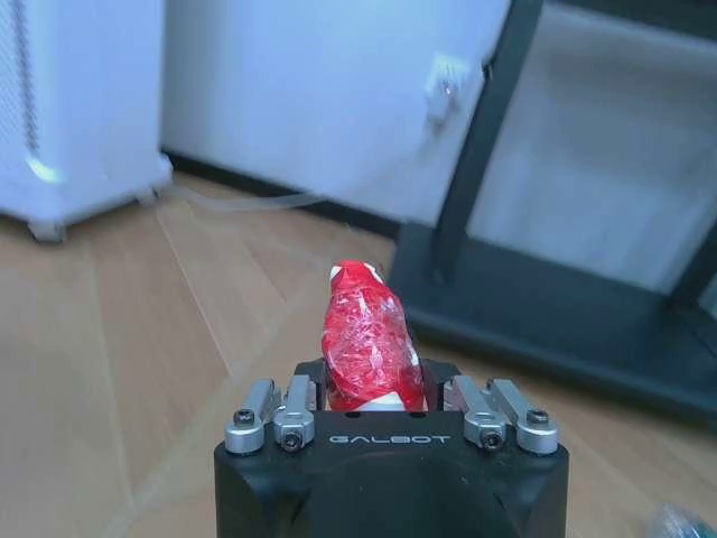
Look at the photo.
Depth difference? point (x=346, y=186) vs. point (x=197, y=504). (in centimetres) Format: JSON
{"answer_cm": 67}
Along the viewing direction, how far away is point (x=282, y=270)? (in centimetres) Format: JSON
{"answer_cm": 85}
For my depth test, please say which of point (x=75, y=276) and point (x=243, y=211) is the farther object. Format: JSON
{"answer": "point (x=243, y=211)"}
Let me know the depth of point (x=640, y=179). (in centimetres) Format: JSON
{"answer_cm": 93}
